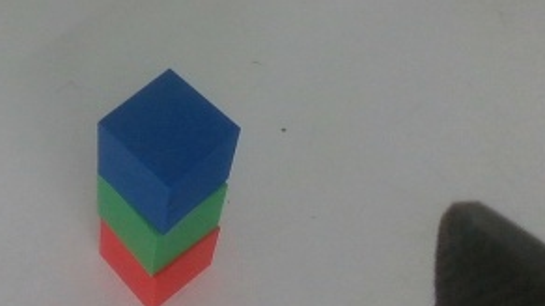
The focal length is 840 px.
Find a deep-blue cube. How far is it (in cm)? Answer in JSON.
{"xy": [167, 135], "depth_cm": 38.7}
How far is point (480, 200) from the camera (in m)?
0.56
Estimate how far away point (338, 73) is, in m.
0.62
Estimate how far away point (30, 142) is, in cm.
58.5
